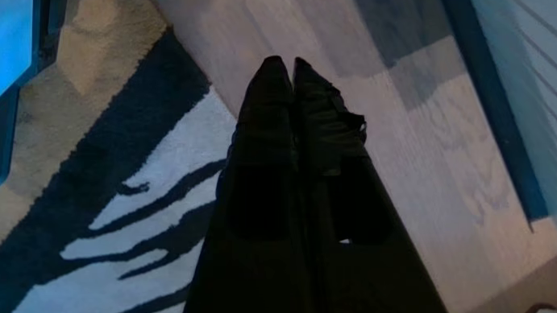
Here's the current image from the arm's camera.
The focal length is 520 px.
the depth at point (x=200, y=6)? Use inches. A rough figure will do. Answer: About 23 in.
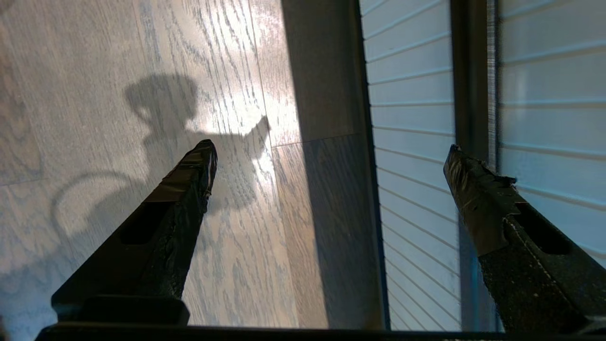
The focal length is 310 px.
the depth at the black bar handle at (x=466, y=95)? Use inches. A rough figure will do. Answer: About 7 in.
